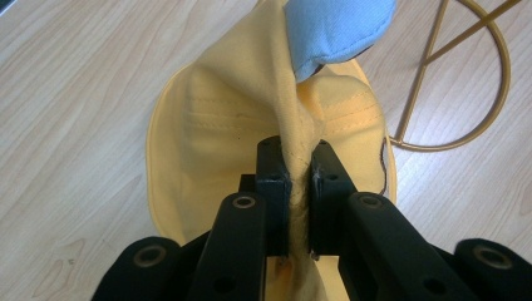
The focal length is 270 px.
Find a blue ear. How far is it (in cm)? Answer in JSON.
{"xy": [335, 26], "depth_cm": 8.1}
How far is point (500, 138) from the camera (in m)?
0.246
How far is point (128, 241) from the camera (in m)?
0.234
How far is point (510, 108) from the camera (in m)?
0.249
